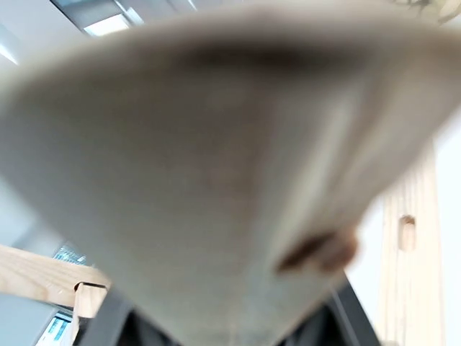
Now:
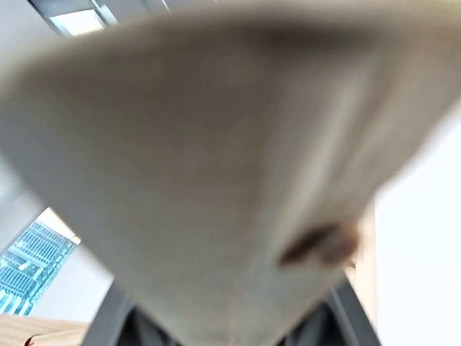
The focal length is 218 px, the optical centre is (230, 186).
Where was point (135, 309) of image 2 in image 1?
on the gripper
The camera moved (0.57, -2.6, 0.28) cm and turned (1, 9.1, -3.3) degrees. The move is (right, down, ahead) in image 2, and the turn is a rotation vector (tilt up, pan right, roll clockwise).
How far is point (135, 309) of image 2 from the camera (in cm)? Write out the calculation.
In image 1: it moves with the camera, so can't triangulate
Depth ≈ 5.8 cm
